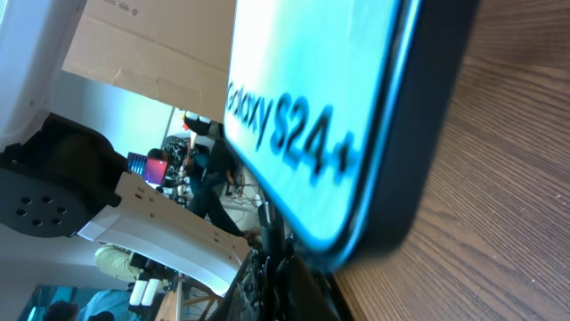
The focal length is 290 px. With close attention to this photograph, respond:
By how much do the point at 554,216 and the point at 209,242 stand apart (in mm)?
325

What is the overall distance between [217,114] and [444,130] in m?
0.613

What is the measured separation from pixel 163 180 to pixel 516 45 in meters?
2.411

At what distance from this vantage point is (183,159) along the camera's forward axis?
2754 millimetres

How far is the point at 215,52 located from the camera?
0.753 metres

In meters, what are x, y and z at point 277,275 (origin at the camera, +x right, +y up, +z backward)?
(-0.001, -0.030, -0.074)

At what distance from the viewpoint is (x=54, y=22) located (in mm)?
184

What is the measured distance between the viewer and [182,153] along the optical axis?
2.801 m

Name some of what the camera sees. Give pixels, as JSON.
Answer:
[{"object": "phone", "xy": [329, 117]}]

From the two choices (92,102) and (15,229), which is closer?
(15,229)

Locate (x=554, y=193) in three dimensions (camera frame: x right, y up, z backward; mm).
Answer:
(228, -29, -241)

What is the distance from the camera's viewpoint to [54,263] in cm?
319.0

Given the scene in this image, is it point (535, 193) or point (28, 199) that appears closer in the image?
point (28, 199)

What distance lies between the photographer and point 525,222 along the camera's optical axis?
0.253 meters

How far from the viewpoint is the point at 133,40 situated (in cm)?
69.4

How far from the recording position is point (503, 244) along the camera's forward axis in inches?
10.33

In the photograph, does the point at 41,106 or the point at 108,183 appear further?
the point at 108,183

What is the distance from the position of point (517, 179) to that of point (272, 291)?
298mm
